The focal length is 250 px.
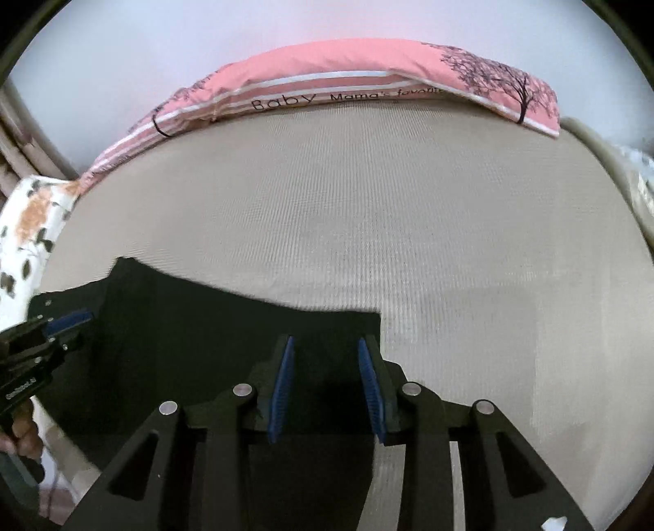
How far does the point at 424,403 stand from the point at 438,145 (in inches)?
10.14

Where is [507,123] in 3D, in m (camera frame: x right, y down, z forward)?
(0.253, -0.216, 0.235)

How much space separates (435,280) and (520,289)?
2.89 inches

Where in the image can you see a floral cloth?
(29, 229)

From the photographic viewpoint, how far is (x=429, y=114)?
0.25 metres

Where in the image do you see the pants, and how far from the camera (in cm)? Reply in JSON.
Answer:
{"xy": [204, 327], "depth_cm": 17.3}

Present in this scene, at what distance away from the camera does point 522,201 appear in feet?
0.60

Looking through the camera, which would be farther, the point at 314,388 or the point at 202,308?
the point at 202,308

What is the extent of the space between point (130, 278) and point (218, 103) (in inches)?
10.46

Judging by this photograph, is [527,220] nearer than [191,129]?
Yes

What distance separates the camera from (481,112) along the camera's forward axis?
247 millimetres

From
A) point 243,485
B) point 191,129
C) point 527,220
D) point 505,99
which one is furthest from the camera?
point 191,129

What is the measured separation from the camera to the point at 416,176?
21.1 cm

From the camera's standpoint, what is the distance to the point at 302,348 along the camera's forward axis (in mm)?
155

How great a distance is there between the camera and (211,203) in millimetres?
240

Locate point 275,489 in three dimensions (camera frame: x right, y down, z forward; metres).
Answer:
(-0.032, 0.134, 0.115)

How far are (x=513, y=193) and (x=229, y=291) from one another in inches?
10.89

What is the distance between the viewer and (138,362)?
0.17 m

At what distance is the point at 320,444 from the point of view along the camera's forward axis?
0.13 meters
